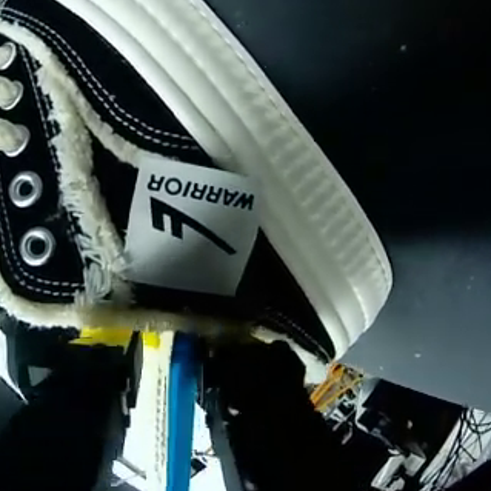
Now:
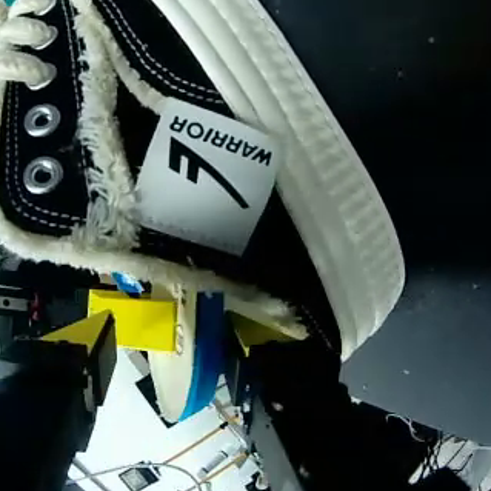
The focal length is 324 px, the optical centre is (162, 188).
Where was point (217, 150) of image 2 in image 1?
[198, 202]
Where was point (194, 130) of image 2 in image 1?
[172, 186]
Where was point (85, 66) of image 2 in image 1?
[56, 126]
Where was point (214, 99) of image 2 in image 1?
[189, 145]
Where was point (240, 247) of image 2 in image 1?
[232, 288]
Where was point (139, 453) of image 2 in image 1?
hidden
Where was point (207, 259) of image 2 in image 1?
[202, 306]
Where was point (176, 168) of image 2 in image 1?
[160, 227]
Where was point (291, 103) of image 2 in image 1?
[266, 135]
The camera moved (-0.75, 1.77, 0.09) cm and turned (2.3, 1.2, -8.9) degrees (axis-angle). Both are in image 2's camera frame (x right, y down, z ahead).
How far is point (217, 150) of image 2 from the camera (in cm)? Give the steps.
Match in image 1: (198, 202)
Lens distortion: small
Without the rotation = (198, 202) rotated by (-2.3, -1.2, 8.9) degrees = (188, 220)
Shift in y = 220 - 150 = 70 px
Pixels from centre = 220 - 188 = 32 px
Depth = (focal length * move down - pixels from centre * move ahead) / shift = (324 * 1.77 - 32 * 0.09) / 70 = (573.48 - 2.88) / 70 = 570.6 / 70 = 8.2 cm
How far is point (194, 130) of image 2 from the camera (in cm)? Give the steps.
Match in image 1: (172, 186)
Lens distortion: small
Without the rotation = (172, 186) rotated by (-2.3, -1.2, 8.9) degrees = (164, 200)
Shift in y = 200 - 130 = 70 px
Pixels from centre = 200 - 188 = 12 px
Depth = (focal length * move down - pixels from centre * move ahead) / shift = (324 * 1.77 - 12 * 0.09) / 70 = (573.48 - 1.08) / 70 = 572.4 / 70 = 8.2 cm
